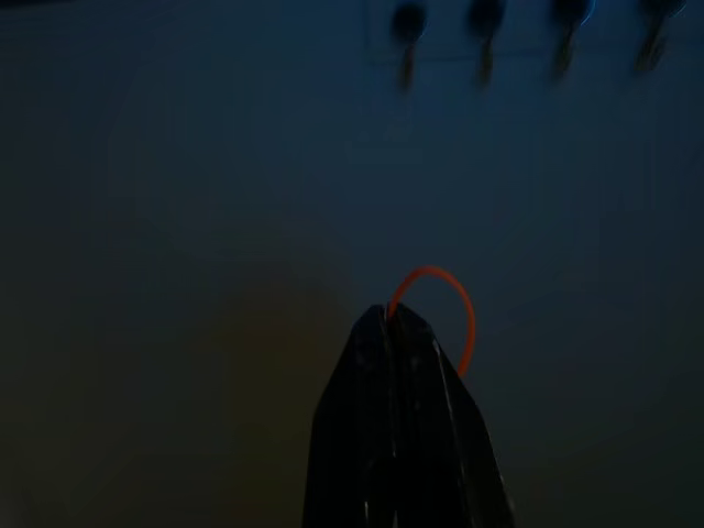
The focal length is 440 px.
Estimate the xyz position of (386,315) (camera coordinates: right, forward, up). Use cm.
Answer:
(0.8, 10.4, -1.1)

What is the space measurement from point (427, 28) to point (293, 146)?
0.111 meters

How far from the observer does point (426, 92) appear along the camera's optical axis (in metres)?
0.274

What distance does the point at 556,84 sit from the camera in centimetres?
26.0

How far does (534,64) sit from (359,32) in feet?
0.350

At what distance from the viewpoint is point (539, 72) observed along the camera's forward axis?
0.260 m

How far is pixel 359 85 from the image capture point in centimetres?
28.1

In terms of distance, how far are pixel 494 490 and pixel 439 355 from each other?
0.026 metres

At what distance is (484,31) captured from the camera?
0.847 feet

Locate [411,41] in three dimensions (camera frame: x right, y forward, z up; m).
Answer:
(0.035, 0.266, 0.136)

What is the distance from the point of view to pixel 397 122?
0.282 meters

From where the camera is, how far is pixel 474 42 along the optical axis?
0.854 feet

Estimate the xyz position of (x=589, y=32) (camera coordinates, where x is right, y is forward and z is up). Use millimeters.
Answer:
(135, 251, 134)

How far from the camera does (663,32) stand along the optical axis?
0.245 meters

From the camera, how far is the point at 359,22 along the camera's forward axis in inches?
10.59
